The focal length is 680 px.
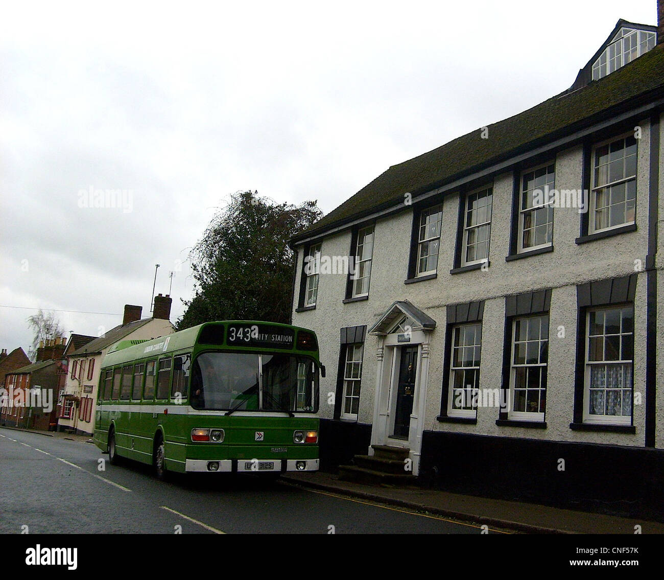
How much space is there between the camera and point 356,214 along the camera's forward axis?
60.8ft

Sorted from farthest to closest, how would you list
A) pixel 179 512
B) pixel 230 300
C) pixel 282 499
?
pixel 230 300, pixel 282 499, pixel 179 512

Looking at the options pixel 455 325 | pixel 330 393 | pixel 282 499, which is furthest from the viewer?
pixel 330 393

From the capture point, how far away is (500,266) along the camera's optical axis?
1357cm

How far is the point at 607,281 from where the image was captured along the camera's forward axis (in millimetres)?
11156

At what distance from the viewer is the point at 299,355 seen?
13.0 meters

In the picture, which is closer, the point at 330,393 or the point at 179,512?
the point at 179,512

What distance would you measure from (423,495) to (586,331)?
4.18m

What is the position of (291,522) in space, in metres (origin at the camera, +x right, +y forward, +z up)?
(-0.53, 8.82, -3.03)

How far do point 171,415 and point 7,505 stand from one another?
3.60 metres

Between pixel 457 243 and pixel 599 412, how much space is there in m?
5.21

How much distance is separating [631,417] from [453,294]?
17.0ft

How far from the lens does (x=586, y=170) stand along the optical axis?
473 inches

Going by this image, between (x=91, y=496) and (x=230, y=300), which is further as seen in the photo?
(x=230, y=300)

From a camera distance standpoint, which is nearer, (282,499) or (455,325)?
(282,499)

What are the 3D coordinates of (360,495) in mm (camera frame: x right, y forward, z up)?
(530, 12438, -3780)

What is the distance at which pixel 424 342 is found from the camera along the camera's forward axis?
15.2m

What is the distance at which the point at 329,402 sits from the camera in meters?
18.6

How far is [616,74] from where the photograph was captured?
14594 millimetres

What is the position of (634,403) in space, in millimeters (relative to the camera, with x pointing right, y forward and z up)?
(4584, 10258, -1725)

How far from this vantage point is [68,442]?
3678 cm

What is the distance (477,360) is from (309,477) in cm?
494

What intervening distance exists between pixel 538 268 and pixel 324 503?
5776 millimetres
